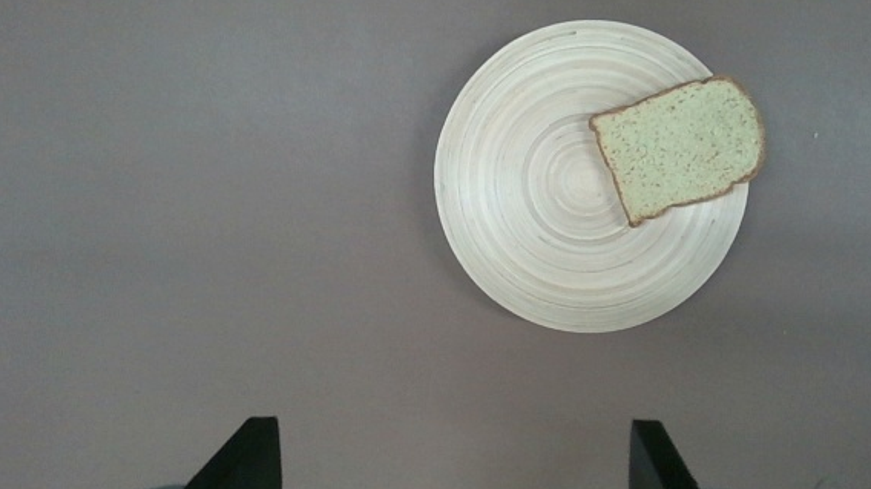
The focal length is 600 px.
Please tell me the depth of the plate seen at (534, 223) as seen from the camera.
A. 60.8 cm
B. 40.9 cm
A
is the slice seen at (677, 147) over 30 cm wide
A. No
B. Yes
A
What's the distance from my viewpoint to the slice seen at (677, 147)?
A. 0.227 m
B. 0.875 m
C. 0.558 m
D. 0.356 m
C
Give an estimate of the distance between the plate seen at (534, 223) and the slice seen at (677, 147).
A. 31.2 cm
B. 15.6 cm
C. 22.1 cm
B
